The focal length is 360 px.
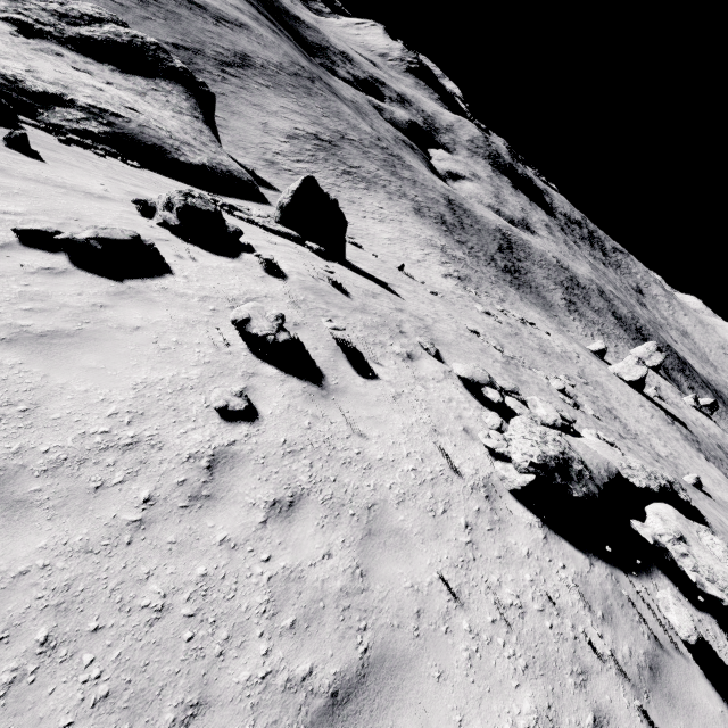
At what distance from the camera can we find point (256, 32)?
76.1m

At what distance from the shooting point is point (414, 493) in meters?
5.40

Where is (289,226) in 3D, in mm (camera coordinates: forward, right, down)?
(15570, -3187, -5863)

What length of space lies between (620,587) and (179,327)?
327 inches

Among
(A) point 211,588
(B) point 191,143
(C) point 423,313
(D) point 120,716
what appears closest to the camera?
(D) point 120,716

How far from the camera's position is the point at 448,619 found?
4332 mm

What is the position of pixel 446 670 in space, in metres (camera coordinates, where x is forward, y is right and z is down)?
(3.94, 0.89, 3.32)

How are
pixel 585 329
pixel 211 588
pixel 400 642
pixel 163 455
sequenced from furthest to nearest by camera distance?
pixel 585 329
pixel 163 455
pixel 400 642
pixel 211 588

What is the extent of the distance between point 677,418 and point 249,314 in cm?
4493

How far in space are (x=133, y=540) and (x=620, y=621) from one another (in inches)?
248

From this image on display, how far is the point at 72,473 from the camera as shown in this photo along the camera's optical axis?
3971 millimetres

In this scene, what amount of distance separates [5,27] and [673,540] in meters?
42.1

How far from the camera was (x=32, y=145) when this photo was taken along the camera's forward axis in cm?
1210

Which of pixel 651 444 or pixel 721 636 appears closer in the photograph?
pixel 721 636

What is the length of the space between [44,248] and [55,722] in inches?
291

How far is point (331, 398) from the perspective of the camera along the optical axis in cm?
605

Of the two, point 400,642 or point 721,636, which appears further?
point 721,636

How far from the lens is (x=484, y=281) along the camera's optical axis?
44438 mm

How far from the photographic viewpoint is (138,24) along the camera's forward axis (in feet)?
152

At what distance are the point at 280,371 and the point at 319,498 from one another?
2476 millimetres

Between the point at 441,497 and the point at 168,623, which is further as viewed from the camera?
the point at 441,497

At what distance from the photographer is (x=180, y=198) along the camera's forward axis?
9.18 metres

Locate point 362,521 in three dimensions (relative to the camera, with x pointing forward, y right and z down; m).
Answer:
(4.81, -0.02, 2.08)
